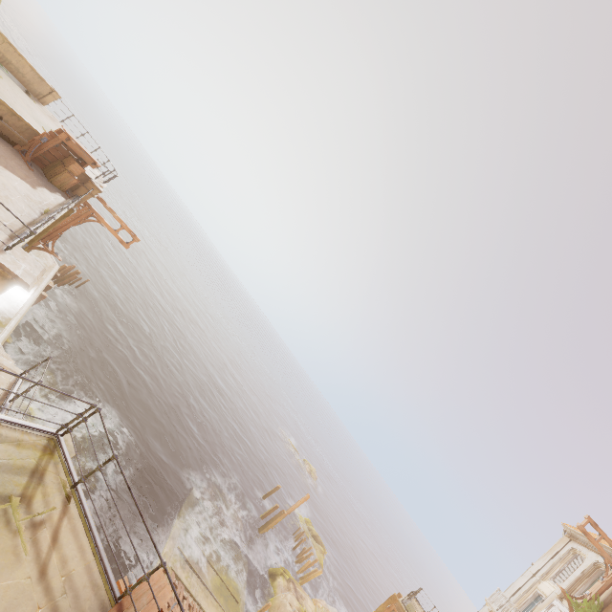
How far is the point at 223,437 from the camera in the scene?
36781 millimetres

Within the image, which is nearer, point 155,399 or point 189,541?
point 189,541

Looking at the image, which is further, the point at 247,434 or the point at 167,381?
the point at 247,434

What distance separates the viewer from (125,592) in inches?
216

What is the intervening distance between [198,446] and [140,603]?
86.9 feet

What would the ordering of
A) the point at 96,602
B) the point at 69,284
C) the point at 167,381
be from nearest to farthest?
the point at 96,602, the point at 69,284, the point at 167,381

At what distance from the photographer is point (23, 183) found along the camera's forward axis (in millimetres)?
11852

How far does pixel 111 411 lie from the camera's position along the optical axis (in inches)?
853

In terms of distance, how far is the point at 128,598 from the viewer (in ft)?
18.4

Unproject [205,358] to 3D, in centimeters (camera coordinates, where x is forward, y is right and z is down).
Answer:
(5203, -1715, 886)

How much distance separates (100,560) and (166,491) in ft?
61.6

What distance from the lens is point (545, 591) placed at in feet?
68.6

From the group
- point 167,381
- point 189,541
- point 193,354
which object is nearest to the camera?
point 189,541

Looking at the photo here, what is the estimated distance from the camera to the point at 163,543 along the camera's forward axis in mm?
17203

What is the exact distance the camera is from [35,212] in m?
11.2

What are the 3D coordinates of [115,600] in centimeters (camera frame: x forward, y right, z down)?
(548, -341, 526)

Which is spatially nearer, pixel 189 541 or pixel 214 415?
pixel 189 541

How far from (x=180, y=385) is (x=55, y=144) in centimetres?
2702

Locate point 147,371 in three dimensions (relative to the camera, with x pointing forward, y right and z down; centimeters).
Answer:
(3042, -1573, 651)

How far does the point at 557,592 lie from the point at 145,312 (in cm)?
4673

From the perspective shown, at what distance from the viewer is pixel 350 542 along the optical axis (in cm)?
5966

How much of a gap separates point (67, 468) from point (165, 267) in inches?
2862

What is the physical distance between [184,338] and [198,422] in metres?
18.4
